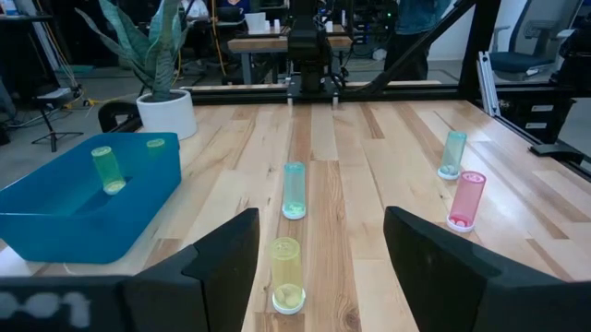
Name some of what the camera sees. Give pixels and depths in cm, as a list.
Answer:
- pale yellow bottle (287, 276): 22.6 cm
- yellow-green pill bottle (107, 171): 38.8 cm

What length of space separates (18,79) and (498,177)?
16.484 feet

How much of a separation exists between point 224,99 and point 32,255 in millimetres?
540

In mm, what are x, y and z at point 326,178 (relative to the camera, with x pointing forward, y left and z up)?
(427, -41, -13)

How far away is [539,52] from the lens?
10.557 feet

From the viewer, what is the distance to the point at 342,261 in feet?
0.957

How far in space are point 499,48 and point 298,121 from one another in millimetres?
4124

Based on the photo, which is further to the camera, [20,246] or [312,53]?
[312,53]

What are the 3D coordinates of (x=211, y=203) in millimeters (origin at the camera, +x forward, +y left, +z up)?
(382, 110, -43)

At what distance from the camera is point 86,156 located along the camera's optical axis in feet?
1.307

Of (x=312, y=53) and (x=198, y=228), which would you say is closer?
(x=198, y=228)

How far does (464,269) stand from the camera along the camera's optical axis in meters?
0.062

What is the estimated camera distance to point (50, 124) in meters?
3.468

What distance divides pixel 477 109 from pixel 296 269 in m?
0.633

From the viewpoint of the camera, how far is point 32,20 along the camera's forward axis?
11.479 ft

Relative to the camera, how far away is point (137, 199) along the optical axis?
314mm

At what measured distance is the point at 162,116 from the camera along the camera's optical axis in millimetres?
535

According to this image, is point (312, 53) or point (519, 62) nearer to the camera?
point (312, 53)
